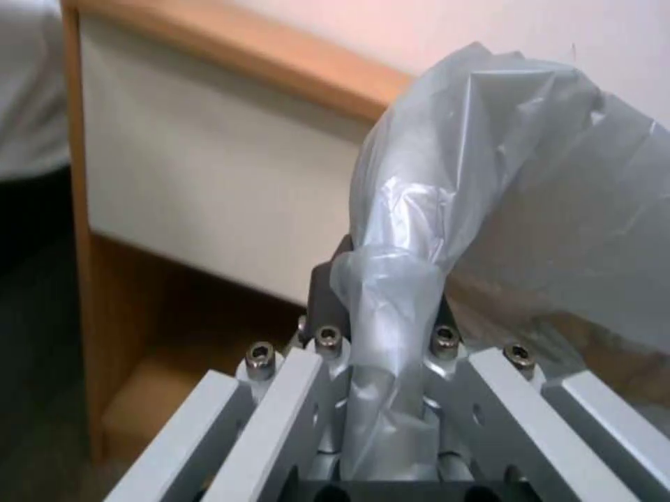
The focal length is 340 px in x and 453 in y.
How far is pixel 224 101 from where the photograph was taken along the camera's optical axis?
10.49 inches

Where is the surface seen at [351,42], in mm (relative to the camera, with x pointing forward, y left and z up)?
(562, -27, 256)

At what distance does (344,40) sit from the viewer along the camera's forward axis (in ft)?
1.84

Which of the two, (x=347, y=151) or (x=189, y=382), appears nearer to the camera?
(x=347, y=151)

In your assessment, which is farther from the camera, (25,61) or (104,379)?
(104,379)

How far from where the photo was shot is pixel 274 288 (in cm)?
32.4

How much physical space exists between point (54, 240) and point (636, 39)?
35.09 inches

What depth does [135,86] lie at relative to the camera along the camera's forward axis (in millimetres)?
269

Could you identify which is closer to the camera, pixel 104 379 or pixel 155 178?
pixel 155 178

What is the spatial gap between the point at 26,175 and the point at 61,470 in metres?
0.31

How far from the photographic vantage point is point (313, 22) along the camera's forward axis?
21.89 inches

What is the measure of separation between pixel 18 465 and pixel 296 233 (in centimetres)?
45.7

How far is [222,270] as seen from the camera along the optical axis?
0.32 m

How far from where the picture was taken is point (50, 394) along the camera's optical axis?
1.645 feet

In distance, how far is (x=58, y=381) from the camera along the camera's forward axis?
1.692 ft

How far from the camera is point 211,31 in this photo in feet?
0.81

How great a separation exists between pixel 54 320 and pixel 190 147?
1.311 feet

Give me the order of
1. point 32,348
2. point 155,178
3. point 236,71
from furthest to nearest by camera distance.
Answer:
point 32,348, point 155,178, point 236,71

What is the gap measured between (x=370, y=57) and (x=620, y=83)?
1.348ft

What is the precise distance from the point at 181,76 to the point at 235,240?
10.9cm

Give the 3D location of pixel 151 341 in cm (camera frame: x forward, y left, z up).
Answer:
(52.8, 28.4, -10.8)

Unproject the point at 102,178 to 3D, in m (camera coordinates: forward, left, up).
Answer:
(0.301, 0.206, 0.048)

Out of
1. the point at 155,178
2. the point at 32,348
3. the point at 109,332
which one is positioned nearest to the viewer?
the point at 155,178
